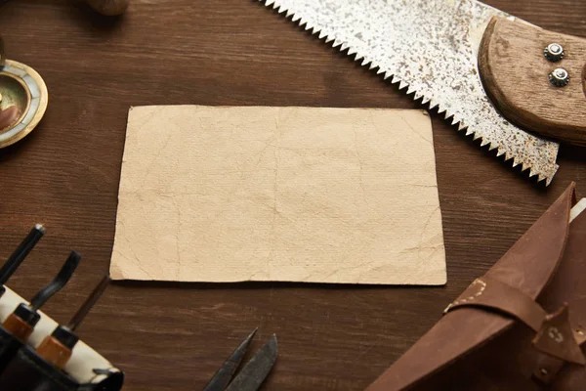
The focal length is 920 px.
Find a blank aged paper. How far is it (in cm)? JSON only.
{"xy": [277, 196], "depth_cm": 64.9}
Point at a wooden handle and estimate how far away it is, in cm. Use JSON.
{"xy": [54, 352], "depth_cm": 53.4}
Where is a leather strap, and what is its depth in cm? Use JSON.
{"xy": [501, 301], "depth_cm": 56.5}
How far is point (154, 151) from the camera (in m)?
0.665
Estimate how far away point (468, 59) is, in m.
0.688
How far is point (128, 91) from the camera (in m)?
0.688
